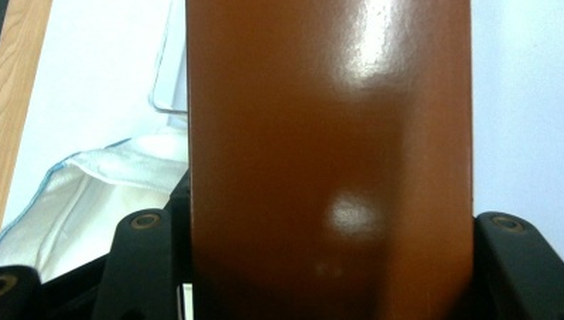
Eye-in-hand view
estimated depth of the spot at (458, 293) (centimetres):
7.2
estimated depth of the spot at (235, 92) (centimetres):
6.9
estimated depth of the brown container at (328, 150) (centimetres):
7.0
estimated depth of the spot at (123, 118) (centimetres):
28.4
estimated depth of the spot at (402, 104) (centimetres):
6.9
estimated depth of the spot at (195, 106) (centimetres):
6.9
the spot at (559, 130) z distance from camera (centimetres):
21.7
